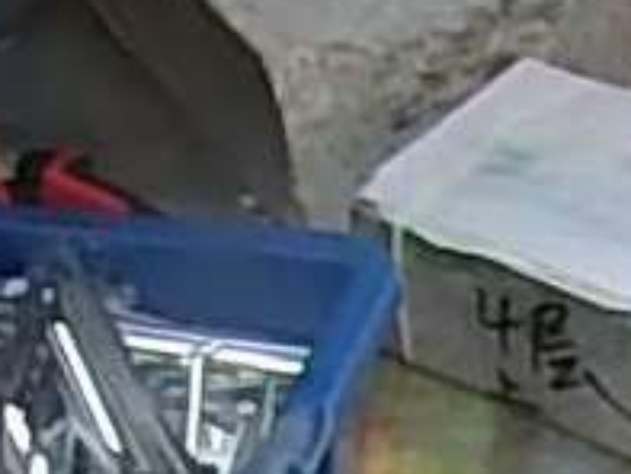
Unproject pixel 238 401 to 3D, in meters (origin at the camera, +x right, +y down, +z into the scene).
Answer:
(-0.021, 0.046, 0.578)

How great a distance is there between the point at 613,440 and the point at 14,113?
1.053ft

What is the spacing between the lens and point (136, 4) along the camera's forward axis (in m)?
0.769

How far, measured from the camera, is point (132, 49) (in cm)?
79.5

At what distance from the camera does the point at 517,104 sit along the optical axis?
0.651 metres

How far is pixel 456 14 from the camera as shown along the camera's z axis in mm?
678

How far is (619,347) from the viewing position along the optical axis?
0.585m

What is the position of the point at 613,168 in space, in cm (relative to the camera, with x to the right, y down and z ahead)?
(9.1, -2.1, 61.9)

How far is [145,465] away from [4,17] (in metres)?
0.347

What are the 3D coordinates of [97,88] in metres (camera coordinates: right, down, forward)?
(-0.086, -0.059, 0.818)

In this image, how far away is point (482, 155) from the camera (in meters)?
0.631

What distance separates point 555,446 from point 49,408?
16.0 centimetres

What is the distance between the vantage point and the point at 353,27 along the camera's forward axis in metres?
0.669

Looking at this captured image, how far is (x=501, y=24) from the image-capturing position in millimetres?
685

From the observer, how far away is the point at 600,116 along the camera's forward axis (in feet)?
2.095

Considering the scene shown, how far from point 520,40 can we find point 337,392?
0.641ft
